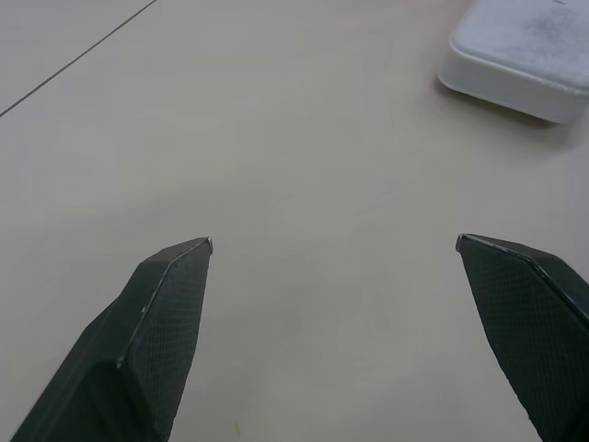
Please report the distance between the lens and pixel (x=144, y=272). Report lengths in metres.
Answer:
Approximately 0.071 m
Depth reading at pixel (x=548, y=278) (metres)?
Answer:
Approximately 0.066 m
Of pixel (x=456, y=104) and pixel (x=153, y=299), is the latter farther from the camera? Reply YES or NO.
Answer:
NO
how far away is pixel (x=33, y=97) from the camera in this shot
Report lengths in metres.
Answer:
Approximately 0.211 m
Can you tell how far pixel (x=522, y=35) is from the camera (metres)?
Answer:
Approximately 0.189 m
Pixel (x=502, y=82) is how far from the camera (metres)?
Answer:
Approximately 0.187 m
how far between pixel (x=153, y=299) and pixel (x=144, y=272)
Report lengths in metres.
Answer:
Approximately 0.008 m
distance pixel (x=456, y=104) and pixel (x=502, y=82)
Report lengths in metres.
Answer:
Approximately 0.029 m
